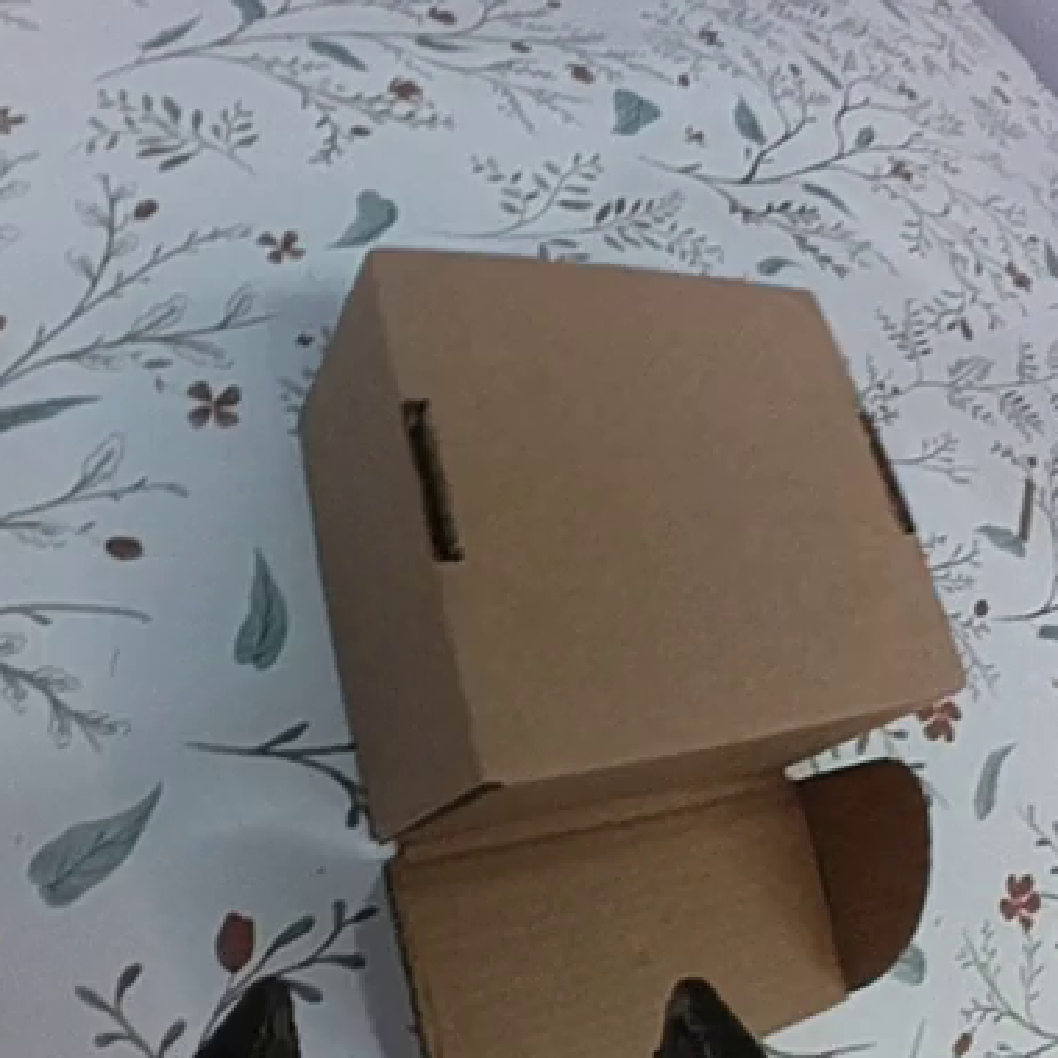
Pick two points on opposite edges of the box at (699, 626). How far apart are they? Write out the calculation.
Actual span ≈ 12.3 cm
Edges: (348, 708), (929, 574)
Span in the image = √((929 - 348)² + (708 - 574)²) = 596 px
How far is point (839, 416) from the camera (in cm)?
19.7
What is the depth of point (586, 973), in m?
0.19
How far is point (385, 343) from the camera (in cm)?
16.3
